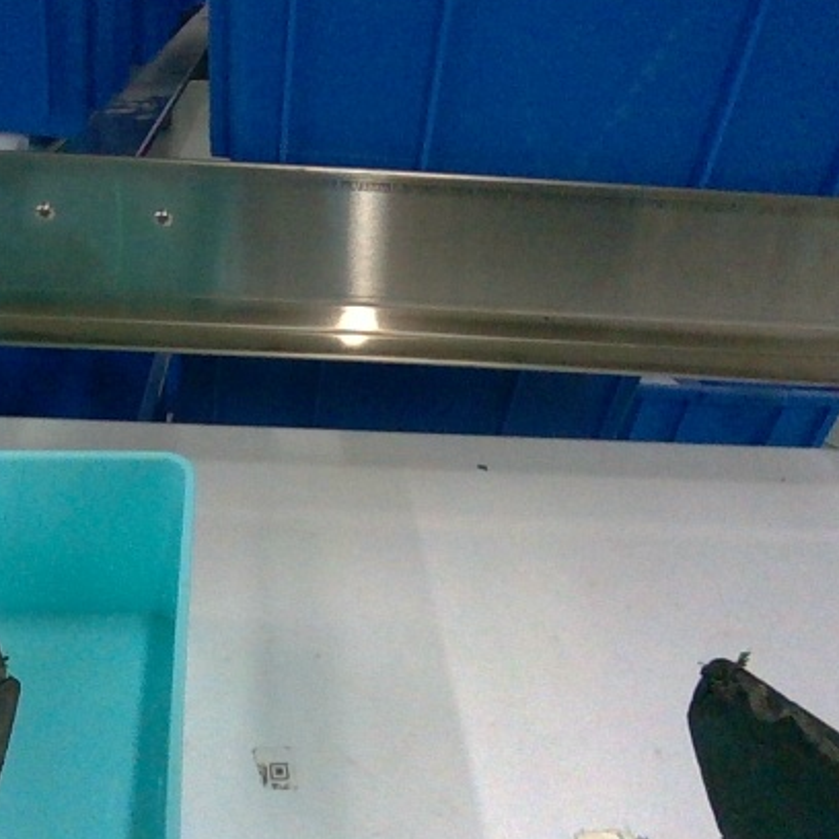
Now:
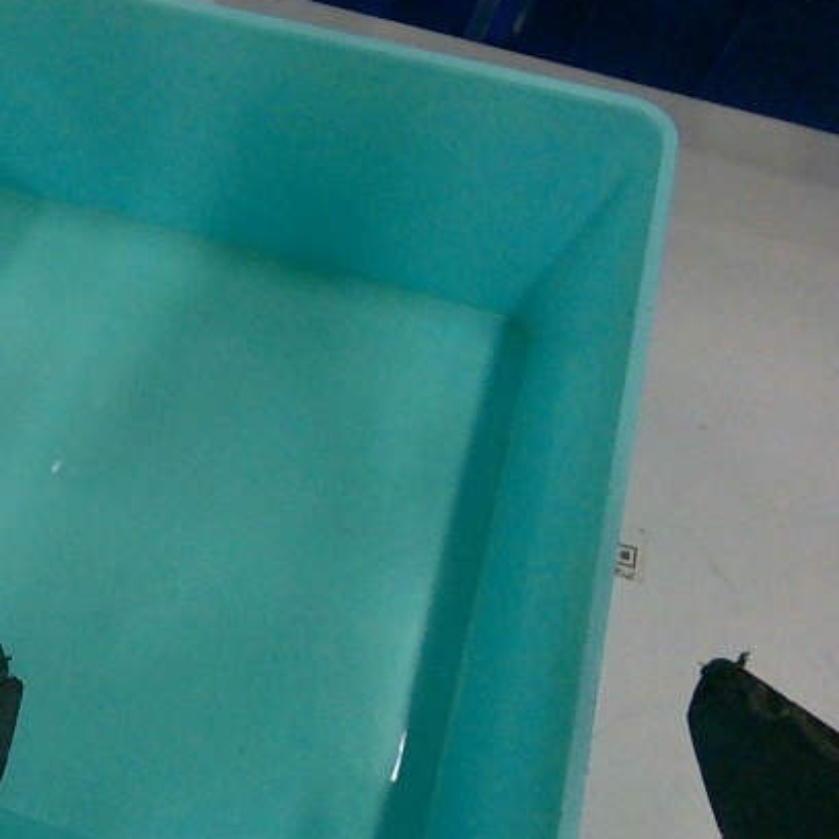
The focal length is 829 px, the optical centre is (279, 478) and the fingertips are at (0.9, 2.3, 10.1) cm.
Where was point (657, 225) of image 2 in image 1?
[186, 522]
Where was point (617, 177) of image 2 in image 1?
[171, 501]
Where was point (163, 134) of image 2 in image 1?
out of view
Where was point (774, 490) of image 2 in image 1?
[379, 685]
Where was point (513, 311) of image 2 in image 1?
[152, 606]
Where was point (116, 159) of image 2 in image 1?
out of view
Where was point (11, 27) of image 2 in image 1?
out of view
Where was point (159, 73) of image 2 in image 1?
out of view
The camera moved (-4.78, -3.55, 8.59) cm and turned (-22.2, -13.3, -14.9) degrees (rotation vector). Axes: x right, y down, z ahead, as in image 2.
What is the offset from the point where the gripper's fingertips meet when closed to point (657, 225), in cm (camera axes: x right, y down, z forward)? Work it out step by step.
In image 1: (186, 522)
Lens distortion: small
Without the rotation = (186, 522) rotated by (22.2, 13.3, 14.9) degrees = (415, 191)
Parallax in x = 415 − 657 = -242 px
Pixels from centre = 415 − 279 = 136 px
Depth = (focal length × move right − pixels from centre × move ahead) ÷ parallax = (829 × (-4.78) − 136 × 8.59) ÷ (-242) = (-3962.62 − 1168.24) ÷ (-242) = -5130.86 ÷ (-242) = 21.2 cm
Right of the camera = (x − centre x) × depth ÷ focal length = (657 − 279) × 21.2 ÷ 829 = 9.7 cm
Down from the camera = (y − centre y) × depth ÷ focal length = (225 − 478) × 21.2 ÷ 829 = -6.5 cm
Offset = (right, down, depth) − fingertips = (9.7, -6.5, 21.2) − (0.9, 2.3, 10.1) = (8.8, -8.8, 11.1) cm
Between the fingers? no
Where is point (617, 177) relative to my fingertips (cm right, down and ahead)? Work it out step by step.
In image 1: (171, 501)
Lens distortion: small
Without the rotation = (171, 501) rotated by (22.2, 13.3, 14.9) degrees = (406, 164)
Parallax in x = 406 − 617 = -211 px
Pixels from centre = 406 − 279 = 127 px
Depth = (focal length × move right − pixels from centre × move ahead) ÷ parallax = (829 × (-4.78) − 127 × 8.59) ÷ (-211) = (-3962.62 − 1090.93) ÷ (-211) = -5053.55 ÷ (-211) = 24.0 cm
Right of the camera = (x − centre x) × depth ÷ focal length = (617 − 279) × 24.0 ÷ 829 = 9.8 cm
Down from the camera = (y − centre y) × depth ÷ focal length = (177 − 478) × 24.0 ÷ 829 = -8.7 cm
Offset = (right, down, depth) − fingertips = (9.8, -8.7, 24.0) − (0.9, 2.3, 10.1) = (8.9, -11.0, 13.9) cm
Between the fingers? no
